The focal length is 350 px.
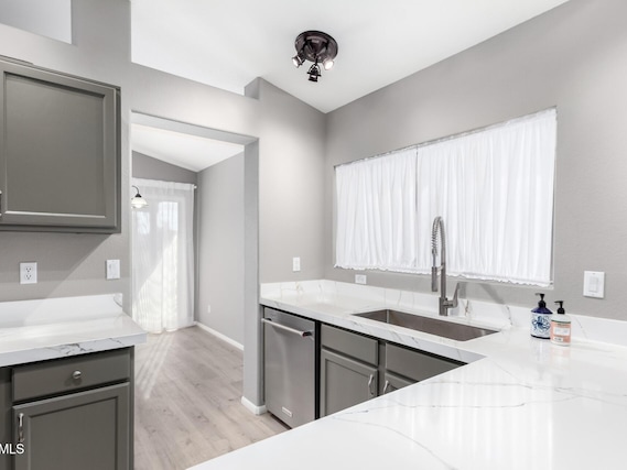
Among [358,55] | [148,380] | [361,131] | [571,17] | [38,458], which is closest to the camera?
[38,458]

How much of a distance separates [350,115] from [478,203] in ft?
4.34

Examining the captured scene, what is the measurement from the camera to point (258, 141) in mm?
2770

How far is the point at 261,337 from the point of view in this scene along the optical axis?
9.15 ft

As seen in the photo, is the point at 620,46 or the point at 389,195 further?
the point at 389,195

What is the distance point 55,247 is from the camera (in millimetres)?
1893

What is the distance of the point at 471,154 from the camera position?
2175 millimetres

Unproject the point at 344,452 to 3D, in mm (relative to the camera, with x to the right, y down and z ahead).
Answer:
(60, 433, 694)

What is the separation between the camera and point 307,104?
10.0 ft

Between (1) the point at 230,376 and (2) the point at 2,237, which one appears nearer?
(2) the point at 2,237

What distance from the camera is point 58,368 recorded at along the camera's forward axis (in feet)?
4.78

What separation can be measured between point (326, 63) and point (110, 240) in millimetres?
1724

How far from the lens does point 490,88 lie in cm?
205

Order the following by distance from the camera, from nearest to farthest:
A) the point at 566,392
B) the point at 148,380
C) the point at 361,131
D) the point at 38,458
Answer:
1. the point at 566,392
2. the point at 38,458
3. the point at 361,131
4. the point at 148,380

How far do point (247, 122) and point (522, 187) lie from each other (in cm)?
192

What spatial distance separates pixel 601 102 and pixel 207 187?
4704 mm

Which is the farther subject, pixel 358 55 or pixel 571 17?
pixel 358 55

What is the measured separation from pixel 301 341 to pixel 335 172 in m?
1.50

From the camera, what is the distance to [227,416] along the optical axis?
2.70 meters

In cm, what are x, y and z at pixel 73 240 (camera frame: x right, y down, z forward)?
(-138, 3, 194)

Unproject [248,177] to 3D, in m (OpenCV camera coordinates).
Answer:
(-0.55, -0.48, 2.89)

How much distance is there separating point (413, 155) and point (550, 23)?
3.23ft

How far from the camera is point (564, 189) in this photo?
1760mm
